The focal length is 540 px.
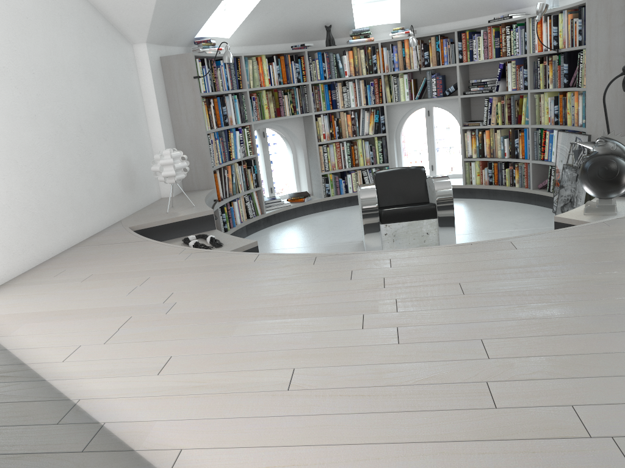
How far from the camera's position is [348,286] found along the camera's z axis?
2.42 m

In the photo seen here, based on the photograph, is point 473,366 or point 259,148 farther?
point 259,148

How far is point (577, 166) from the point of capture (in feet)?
17.1

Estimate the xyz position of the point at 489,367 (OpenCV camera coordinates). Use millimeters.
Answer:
(534, 452, 1629)

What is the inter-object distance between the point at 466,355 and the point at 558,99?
4691 millimetres

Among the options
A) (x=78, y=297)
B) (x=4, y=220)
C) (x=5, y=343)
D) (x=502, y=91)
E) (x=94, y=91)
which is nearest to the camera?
(x=5, y=343)

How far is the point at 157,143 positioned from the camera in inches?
208

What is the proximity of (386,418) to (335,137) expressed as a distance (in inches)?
228

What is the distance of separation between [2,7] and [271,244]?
10.9 ft

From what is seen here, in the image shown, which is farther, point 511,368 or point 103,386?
point 103,386

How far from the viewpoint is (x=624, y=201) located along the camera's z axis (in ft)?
12.8

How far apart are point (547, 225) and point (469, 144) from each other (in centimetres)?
170

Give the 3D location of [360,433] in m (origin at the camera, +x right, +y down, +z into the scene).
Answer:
(0.12, 0.56, 1.40)

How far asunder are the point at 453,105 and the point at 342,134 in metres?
1.48

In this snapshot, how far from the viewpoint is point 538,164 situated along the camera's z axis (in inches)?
240

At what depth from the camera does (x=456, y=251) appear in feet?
8.90

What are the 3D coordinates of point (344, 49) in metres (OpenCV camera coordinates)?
(0.42, -2.19, 7.05)

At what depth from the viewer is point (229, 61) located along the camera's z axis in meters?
5.28

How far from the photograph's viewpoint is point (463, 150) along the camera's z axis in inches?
264

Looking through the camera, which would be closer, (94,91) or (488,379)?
(488,379)

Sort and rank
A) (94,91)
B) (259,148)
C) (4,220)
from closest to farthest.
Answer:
1. (4,220)
2. (94,91)
3. (259,148)

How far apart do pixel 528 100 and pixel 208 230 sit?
3768mm

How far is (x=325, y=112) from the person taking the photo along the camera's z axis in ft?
22.5
